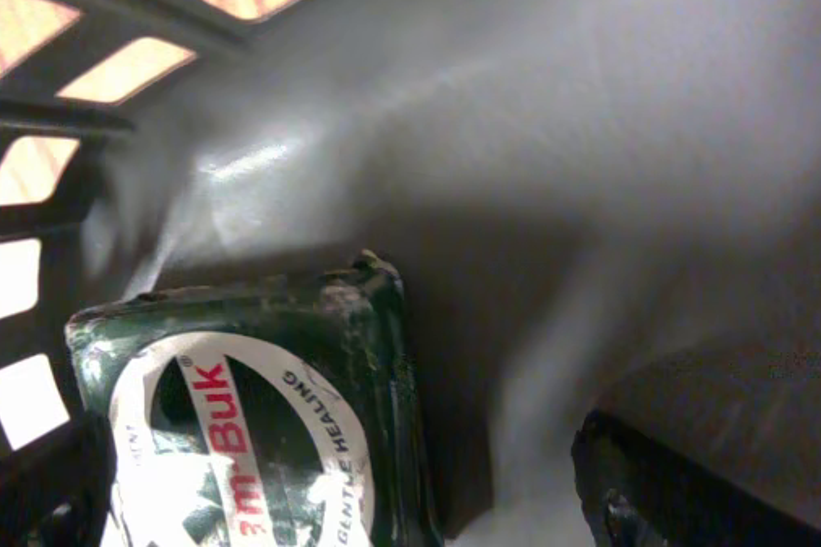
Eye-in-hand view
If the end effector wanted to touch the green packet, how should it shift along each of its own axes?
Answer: Left: 1.6 centimetres, then up: 1.1 centimetres, then forward: 0.5 centimetres
